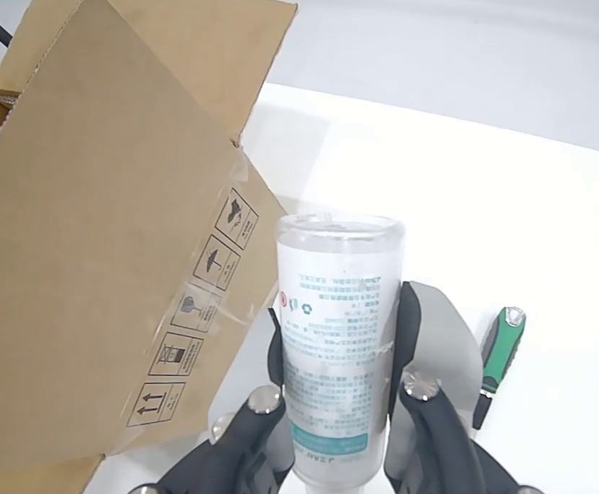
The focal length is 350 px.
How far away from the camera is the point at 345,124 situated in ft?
1.440

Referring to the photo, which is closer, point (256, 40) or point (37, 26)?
point (256, 40)

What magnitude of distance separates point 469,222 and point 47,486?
406mm

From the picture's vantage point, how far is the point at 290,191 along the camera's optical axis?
1.418 feet

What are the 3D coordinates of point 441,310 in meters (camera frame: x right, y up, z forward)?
(0.040, -0.019, 0.093)

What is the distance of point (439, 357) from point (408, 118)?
39.0 centimetres

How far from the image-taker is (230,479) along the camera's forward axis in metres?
0.064

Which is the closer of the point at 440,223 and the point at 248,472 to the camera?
the point at 248,472

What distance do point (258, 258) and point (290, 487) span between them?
9.16 inches

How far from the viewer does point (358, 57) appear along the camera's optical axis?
127.7 centimetres

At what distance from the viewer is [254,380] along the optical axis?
0.095 m

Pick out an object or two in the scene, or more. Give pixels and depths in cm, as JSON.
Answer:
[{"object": "bottle", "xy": [337, 319], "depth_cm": 9.6}]

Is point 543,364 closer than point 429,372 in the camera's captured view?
No

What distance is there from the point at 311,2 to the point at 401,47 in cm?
43.2

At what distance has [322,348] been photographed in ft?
0.321

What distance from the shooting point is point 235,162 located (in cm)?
26.5

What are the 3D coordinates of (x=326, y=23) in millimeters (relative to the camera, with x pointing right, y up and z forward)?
(100, 828, 1371)

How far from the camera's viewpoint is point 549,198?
13.27 inches
